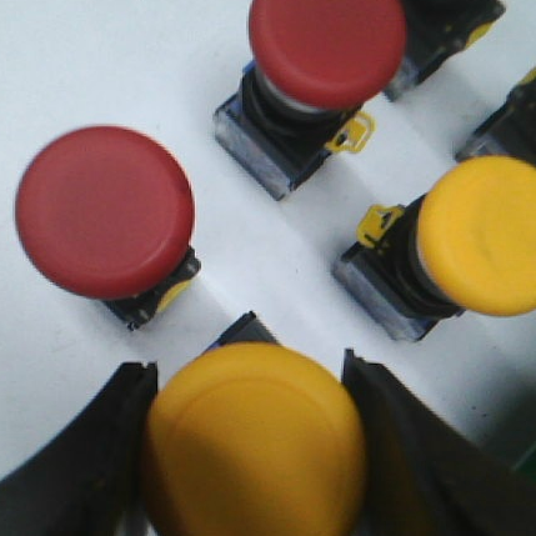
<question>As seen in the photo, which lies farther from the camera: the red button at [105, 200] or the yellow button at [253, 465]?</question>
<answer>The red button.</answer>
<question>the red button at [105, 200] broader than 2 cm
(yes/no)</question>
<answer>Yes.</answer>
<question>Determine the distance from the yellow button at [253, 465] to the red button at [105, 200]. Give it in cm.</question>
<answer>About 6.4 cm.</answer>
